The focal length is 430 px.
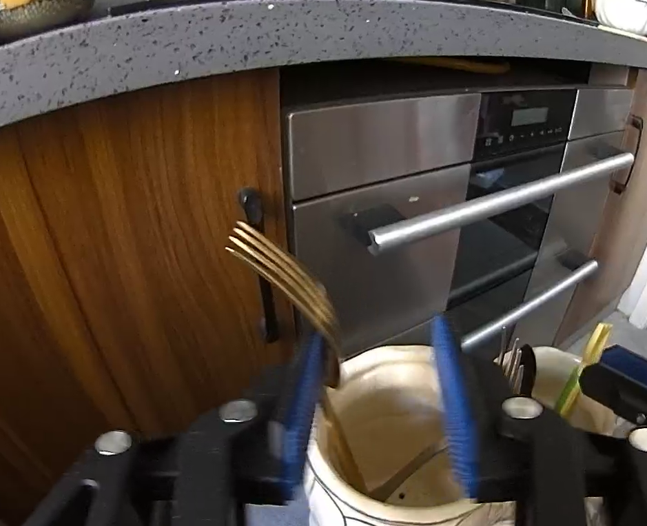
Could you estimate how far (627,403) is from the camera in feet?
0.48

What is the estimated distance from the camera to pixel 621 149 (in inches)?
22.76

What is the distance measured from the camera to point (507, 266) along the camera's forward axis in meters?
0.56

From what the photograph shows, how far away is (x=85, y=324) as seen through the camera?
301mm

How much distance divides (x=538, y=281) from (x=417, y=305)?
11.15 inches

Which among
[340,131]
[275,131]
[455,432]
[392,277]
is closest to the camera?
[455,432]

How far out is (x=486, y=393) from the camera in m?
0.09

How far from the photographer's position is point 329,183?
0.34 meters

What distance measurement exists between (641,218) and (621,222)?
5.69 inches

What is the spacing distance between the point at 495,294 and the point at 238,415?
22.36 inches

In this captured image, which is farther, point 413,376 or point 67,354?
point 67,354

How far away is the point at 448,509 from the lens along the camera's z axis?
0.412ft

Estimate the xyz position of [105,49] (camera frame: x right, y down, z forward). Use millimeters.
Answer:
(-123, -111, 189)

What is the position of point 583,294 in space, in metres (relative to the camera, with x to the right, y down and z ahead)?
(0.563, 0.079, 0.804)

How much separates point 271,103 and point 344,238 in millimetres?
146

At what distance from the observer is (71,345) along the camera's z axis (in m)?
0.30

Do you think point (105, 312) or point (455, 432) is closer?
point (455, 432)

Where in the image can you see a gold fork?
(289, 282)
